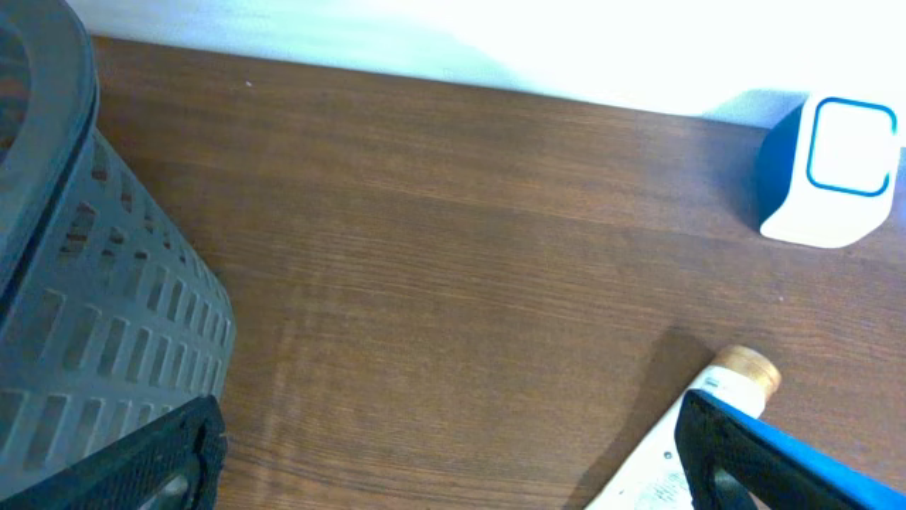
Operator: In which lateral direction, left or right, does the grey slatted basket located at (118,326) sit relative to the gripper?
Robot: left
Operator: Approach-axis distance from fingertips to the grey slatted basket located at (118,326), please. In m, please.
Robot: 0.113
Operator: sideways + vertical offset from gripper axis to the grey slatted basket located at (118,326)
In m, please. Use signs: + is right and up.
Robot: (-0.163, -0.056)
